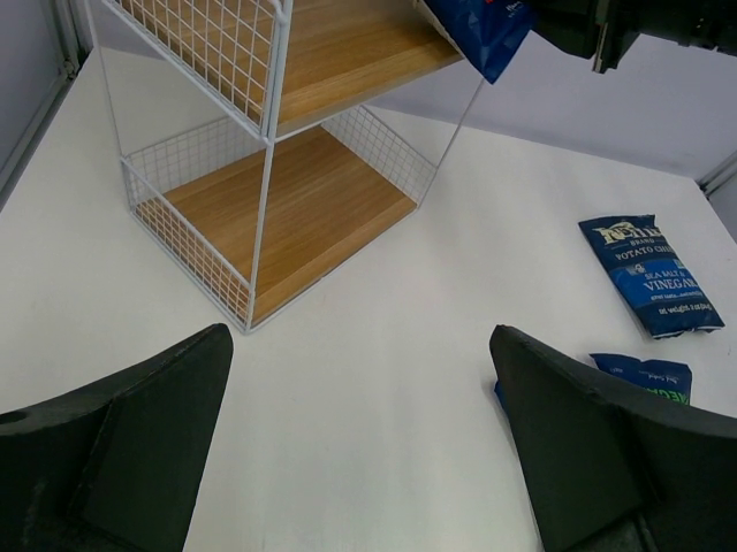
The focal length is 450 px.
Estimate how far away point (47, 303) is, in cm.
41.1
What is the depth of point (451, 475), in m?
0.425
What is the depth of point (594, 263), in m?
0.666
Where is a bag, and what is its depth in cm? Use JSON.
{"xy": [640, 263], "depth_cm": 65.3}
